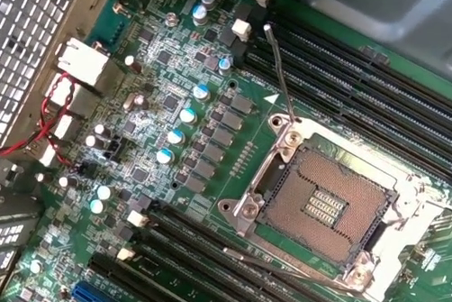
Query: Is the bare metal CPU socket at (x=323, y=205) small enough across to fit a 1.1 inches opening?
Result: no
